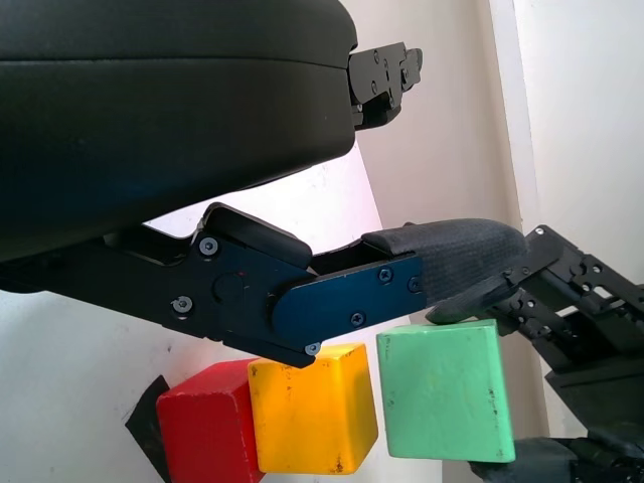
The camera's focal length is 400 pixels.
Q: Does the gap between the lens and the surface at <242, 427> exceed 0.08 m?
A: yes
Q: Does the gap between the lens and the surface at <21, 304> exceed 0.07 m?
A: yes
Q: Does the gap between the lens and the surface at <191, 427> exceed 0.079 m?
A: yes
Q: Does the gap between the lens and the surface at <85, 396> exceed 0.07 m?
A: yes
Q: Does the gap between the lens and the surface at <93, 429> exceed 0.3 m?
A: no
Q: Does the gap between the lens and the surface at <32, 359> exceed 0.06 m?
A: yes
